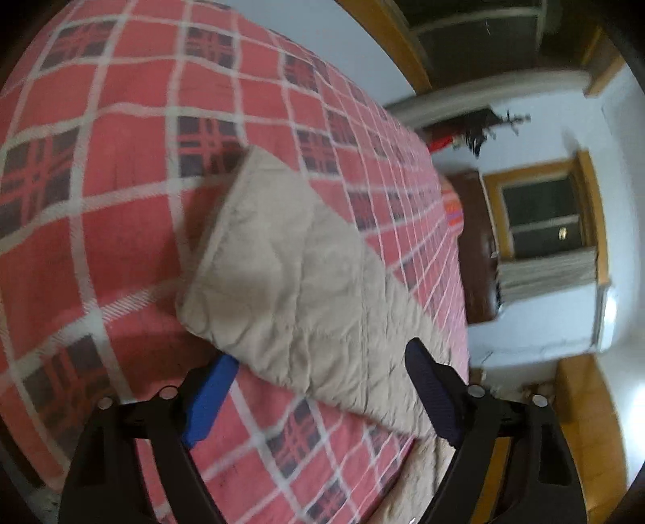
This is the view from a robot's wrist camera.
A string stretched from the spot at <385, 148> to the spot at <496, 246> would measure 287.8 cm.
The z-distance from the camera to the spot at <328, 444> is 14.8 cm.
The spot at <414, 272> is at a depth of 33.3 cm.
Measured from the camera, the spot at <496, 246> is 242.1 cm away.
